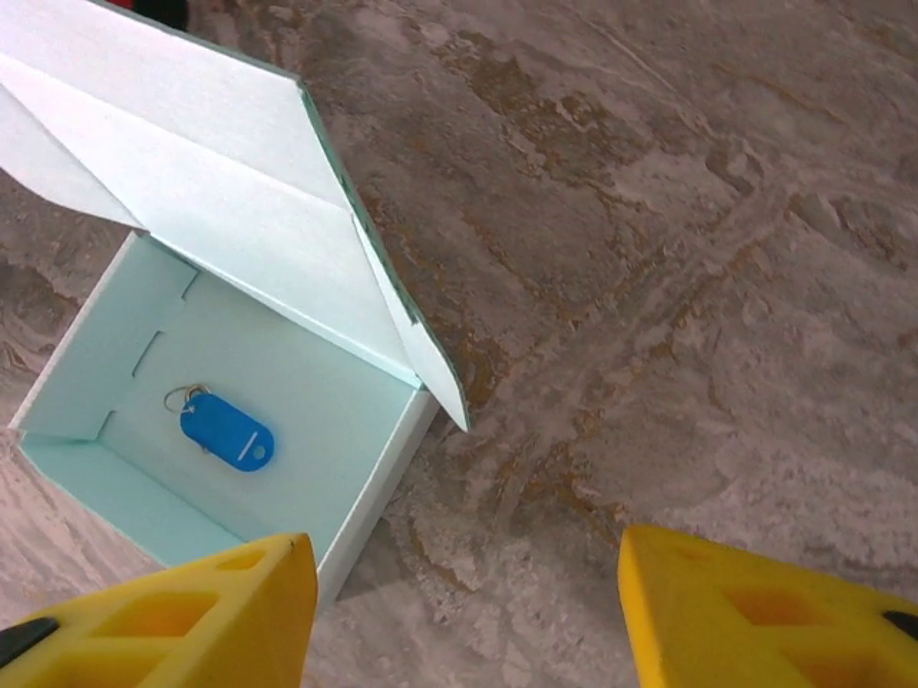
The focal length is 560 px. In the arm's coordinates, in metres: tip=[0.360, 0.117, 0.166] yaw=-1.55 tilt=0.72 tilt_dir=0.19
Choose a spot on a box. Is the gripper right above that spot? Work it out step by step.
Box: at (131, 360)
Where the gripper would land: (519, 519)
Gap right in the picture ~ -0.185 m
Gap up in the picture ~ 0.077 m
Picture right, in the arm's axes = (cos(yaw), sin(yaw)) = (cos(-1.55), sin(-1.55)) = (0.021, -1.000)
Picture up, in the arm's axes = (-sin(yaw), cos(yaw)) = (1.000, 0.021)
Move = gap right * picture right + gap up * picture up = -0.185 * (0.021, -1.000) + 0.077 * (1.000, 0.021) = (0.073, 0.187) m
Target = tip + move = (0.360, 0.117) + (0.073, 0.187) = (0.433, 0.304) m
Length of the move = sqrt(0.073**2 + 0.187**2) = 0.201 m
Lined up (within 0.02 m)? 0.201 >= 0.02, so no
